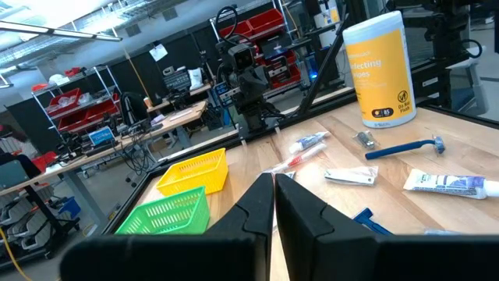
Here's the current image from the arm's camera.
### Reading the picture as a north-up map, is the toothpaste tube seen at [472, 186] further south than the blue razor seen at [437, 141]?
Yes

### Were the blue razor seen at [437, 141] exchanged with an item placed at the very middle of the picture, in which direction, right or left, would the blue razor seen at [437, 141] be carried?
Left

### With pixel x growing to the right, is the gripper's x-coordinate smaller or larger than the blue razor seen at [437, 141]'s in the camera image?
Smaller

